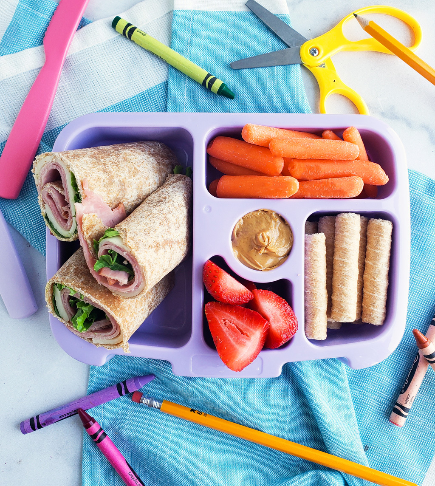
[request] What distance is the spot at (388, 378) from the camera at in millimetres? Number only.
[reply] 341
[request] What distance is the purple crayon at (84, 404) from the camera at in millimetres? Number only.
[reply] 335
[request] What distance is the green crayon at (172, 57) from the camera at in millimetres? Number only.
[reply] 337
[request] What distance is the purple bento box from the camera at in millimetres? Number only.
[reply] 305
